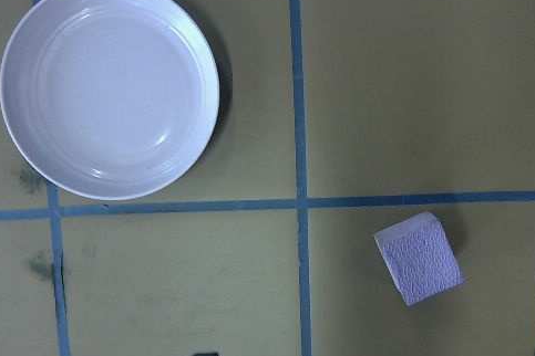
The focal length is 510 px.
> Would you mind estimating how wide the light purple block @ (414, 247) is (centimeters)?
5.5
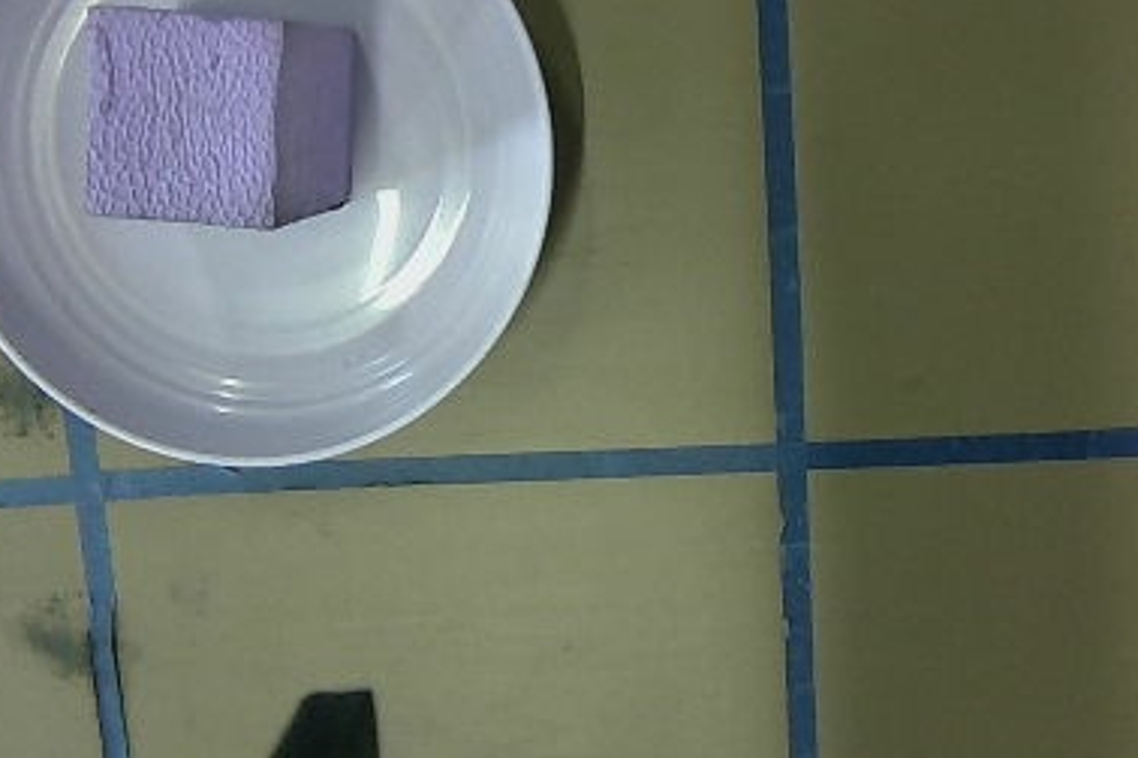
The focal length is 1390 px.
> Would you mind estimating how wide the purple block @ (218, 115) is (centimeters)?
7.7
